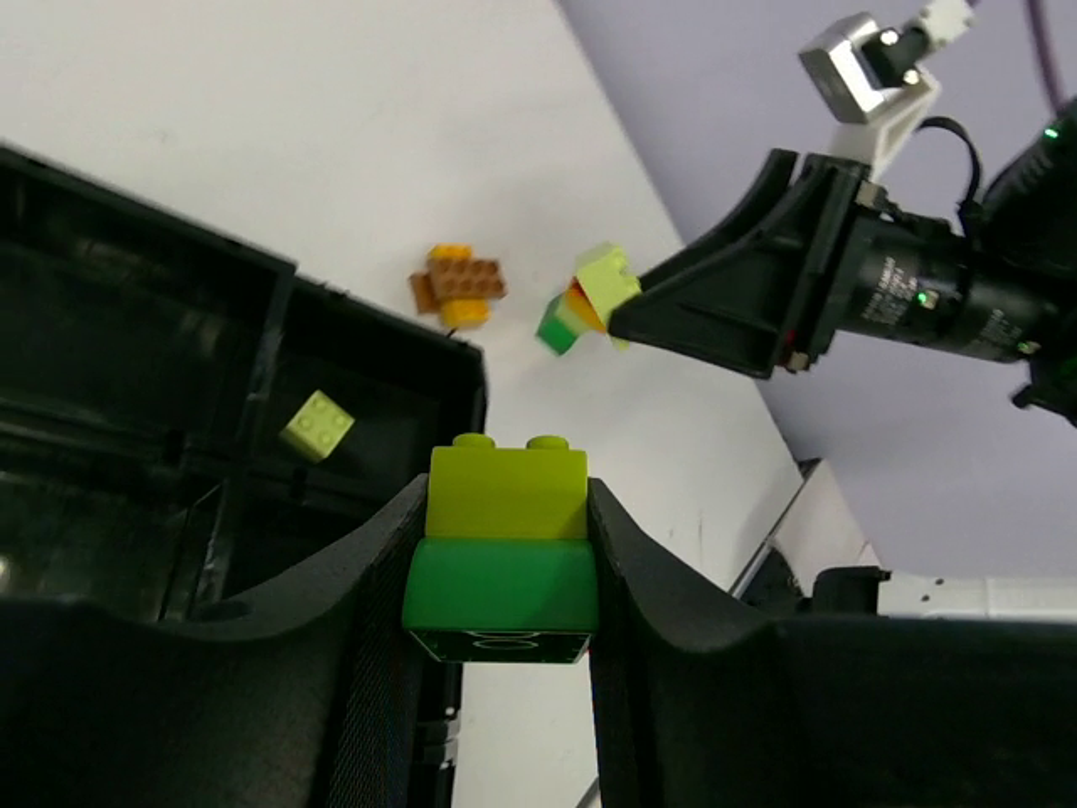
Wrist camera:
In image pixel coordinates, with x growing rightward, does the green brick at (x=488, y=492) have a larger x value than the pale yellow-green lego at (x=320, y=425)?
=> yes
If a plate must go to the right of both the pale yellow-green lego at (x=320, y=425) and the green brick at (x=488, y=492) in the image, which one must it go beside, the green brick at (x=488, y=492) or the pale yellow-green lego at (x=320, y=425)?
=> the green brick
